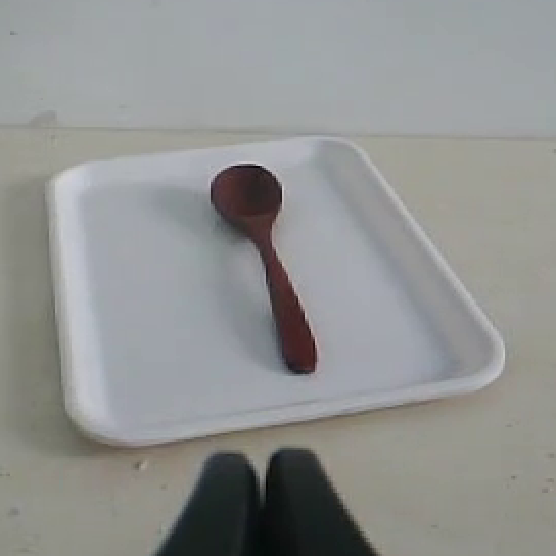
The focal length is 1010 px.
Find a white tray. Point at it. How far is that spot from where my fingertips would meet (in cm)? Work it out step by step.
Where the fingertips would meet: pixel (264, 519), depth ≈ 12.0 cm
White tray: pixel (164, 317), depth ≈ 49.5 cm
Forward = object depth - fingertip depth = 49.5 - 12.0 = 37.5 cm
Right of the fingertips ≈ -5.1 cm
Down from the fingertips ≈ 0.1 cm
Total distance = sqrt(forward^2 + right^2 + down^2) = sqrt(37.5^2 + (-5.1)^2 + 0.1^2) = 37.8 cm
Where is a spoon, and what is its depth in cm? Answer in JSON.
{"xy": [242, 193], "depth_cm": 57.3}
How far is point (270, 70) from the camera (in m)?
0.654
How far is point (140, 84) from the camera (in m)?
0.668
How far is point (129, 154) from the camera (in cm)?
65.6
